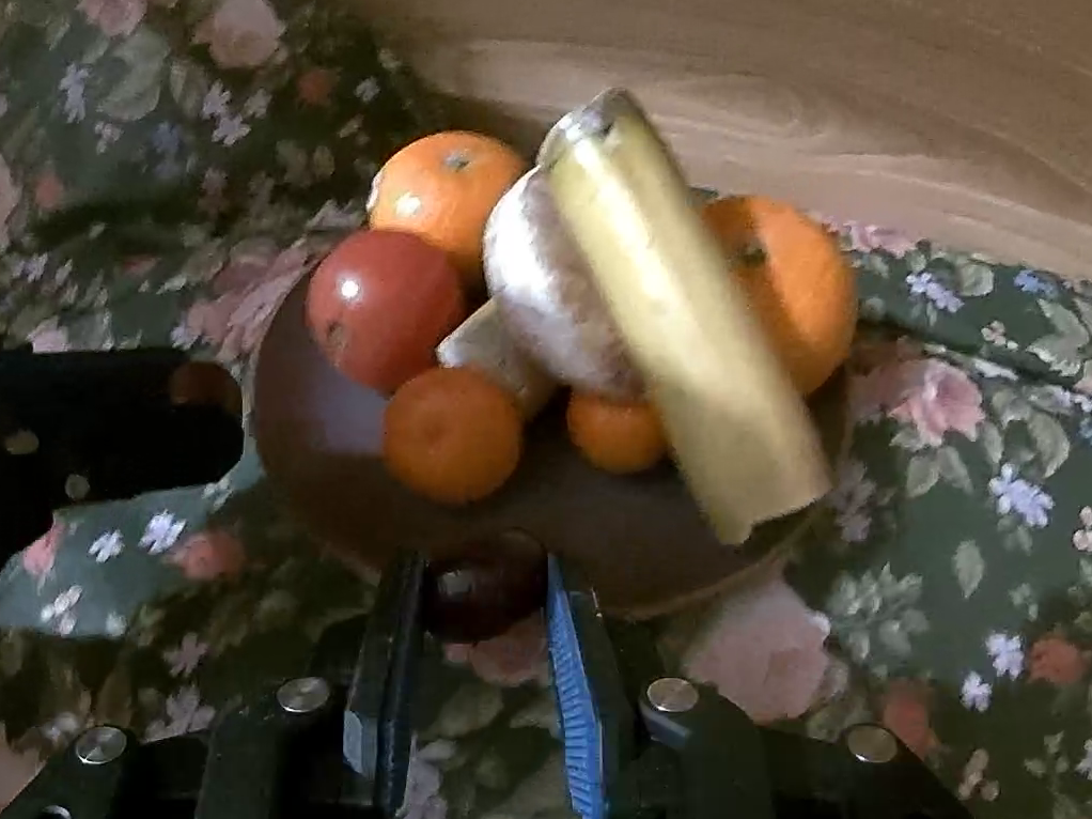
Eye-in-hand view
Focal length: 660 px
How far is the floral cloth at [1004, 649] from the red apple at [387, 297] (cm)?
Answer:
21.4 cm
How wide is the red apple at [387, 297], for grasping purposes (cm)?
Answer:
4.4 cm
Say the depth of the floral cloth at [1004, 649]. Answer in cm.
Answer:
13.8 cm
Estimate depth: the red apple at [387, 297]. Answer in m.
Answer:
0.189 m
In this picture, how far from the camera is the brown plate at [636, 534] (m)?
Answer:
0.173 m
